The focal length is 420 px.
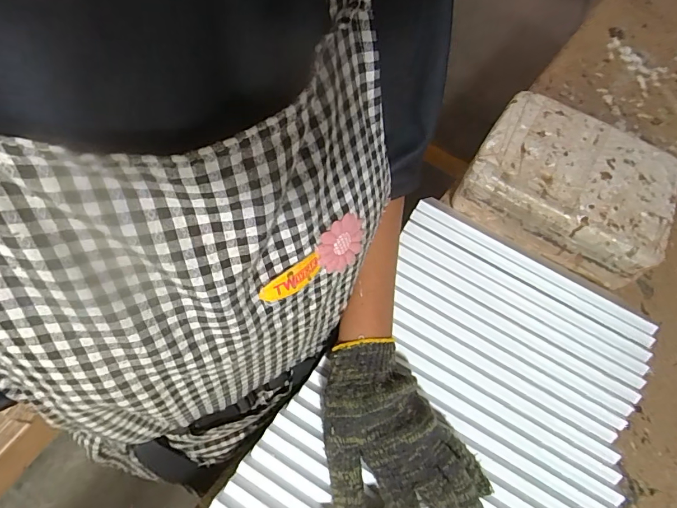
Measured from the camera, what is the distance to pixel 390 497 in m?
0.302

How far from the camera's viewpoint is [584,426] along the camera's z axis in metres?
0.376

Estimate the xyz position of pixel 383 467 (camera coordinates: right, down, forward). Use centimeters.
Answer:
(3.4, 16.0, 31.1)

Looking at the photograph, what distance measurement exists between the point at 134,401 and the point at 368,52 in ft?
0.735

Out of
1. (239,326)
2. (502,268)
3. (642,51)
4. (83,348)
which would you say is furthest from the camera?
(642,51)

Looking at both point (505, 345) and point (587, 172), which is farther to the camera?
point (587, 172)

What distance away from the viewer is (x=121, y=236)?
0.176m

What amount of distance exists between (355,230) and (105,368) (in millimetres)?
152

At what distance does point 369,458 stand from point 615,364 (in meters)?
0.264

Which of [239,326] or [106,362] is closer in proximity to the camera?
[106,362]

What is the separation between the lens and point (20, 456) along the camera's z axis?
41.97 inches

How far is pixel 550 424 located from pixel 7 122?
0.431m

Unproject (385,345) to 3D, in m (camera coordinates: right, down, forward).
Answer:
(0.042, 0.081, 0.369)

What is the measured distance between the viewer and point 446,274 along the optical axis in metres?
0.455

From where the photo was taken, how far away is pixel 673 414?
455 mm

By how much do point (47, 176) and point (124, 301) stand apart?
0.064 metres

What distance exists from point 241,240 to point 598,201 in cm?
43.1

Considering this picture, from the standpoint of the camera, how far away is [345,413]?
33.1cm

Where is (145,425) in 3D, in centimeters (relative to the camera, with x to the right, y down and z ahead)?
(-13.3, 11.9, 29.6)

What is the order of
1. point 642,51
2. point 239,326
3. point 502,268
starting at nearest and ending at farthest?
point 239,326 < point 502,268 < point 642,51

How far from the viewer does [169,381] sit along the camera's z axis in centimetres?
24.6

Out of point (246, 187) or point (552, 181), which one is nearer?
point (246, 187)

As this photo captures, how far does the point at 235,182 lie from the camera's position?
174 millimetres
